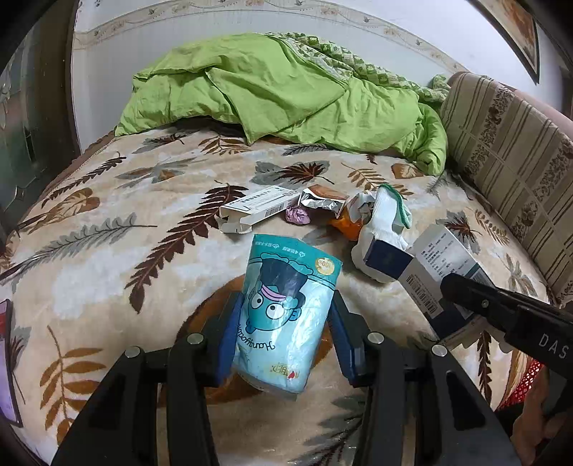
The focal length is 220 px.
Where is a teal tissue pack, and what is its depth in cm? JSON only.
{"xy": [286, 315], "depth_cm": 9.5}
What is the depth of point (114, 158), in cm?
38.1
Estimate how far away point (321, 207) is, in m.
0.26
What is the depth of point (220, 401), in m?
0.12
